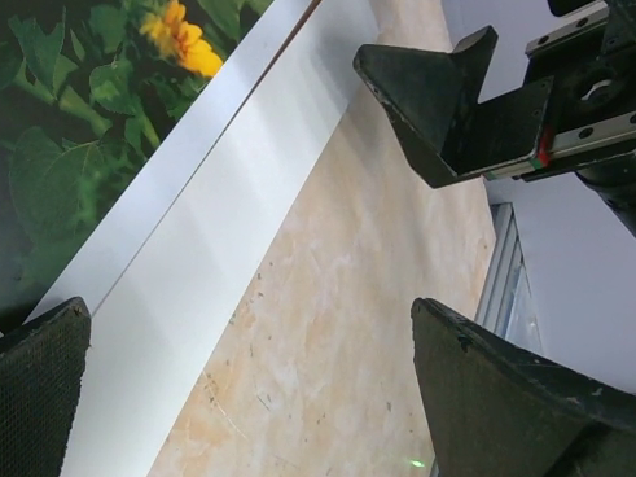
Quick check: how far is point 210,9 from point 485,7 (cm)? Leave out the unit.
37.6

Give me the difference in range between point 387,412 and point 622,103, the first being farther. [cm] Leave out the unit.
7.2

Nearer to camera: point 210,9, or point 112,408?
point 112,408

